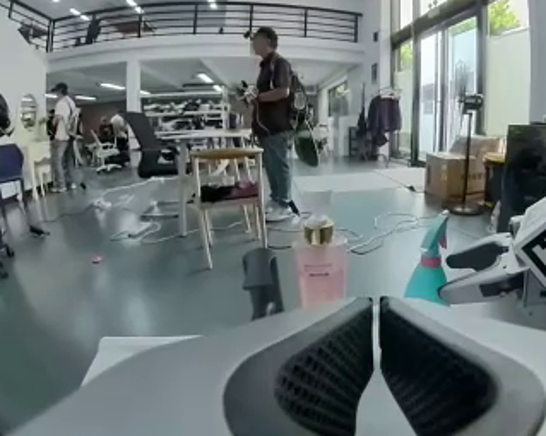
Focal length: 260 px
Distance between pixel [403, 229] and the bottle seen at [428, 262] please
Measure in cm. Return JSON. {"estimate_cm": 179}
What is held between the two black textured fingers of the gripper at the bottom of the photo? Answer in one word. Nothing
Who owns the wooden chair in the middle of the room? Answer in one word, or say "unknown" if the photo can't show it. Unknown
Which lies at a shorter distance from the camera: the bottle seen at [428, 262] or pixel [355, 139]? Return JSON. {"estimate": "bottle seen at [428, 262]"}
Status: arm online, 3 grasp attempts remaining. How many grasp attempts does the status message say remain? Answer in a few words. 3 grasp attempts
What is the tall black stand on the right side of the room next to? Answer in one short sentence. The stand is next to a cardboard box.
